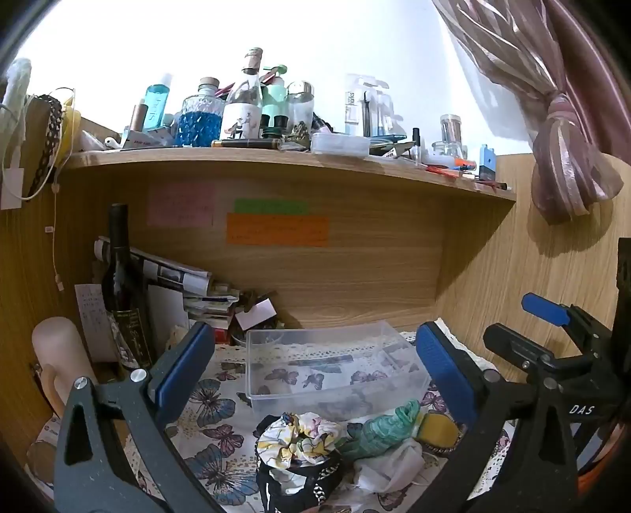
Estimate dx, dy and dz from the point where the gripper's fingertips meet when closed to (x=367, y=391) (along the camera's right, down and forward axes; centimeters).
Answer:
(6.6, 13.6, 13.5)

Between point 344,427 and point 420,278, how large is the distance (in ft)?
1.39

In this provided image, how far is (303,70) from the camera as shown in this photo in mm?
426

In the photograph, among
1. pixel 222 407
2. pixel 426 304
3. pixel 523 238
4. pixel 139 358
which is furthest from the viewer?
pixel 426 304

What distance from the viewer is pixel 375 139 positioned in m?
0.30

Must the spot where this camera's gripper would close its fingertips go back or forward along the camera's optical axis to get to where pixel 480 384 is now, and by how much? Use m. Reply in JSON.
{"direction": "back", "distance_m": 0.072}

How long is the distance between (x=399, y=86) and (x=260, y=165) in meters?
0.47

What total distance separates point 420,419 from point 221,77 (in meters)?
0.69

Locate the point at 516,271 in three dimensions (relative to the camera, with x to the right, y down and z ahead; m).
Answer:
(0.385, 0.031, 0.346)

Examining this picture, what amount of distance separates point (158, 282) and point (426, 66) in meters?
0.81

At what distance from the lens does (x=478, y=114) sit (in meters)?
0.44

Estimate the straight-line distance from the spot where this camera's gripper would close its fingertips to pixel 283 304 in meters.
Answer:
0.39

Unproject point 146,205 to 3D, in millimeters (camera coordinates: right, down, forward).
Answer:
(-338, -101, 395)

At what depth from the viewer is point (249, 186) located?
441 mm

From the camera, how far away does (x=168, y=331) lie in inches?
13.21

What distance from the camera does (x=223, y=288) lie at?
0.42 meters

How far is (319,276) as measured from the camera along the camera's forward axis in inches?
20.20

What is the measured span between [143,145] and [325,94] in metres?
0.39

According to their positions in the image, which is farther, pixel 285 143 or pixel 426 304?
pixel 426 304

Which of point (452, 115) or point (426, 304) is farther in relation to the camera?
point (426, 304)

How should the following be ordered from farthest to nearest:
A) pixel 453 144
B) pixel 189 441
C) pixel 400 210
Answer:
pixel 400 210 → pixel 453 144 → pixel 189 441

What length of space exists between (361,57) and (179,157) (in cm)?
51.3

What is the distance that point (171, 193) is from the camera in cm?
40.6

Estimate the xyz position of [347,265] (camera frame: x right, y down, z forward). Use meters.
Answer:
(0.069, 0.023, 0.523)

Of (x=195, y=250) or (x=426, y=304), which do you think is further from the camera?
(x=426, y=304)

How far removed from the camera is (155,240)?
415 mm

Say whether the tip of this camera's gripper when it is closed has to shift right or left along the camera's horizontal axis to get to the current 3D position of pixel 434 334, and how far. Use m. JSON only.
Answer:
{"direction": "right", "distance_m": 0.052}
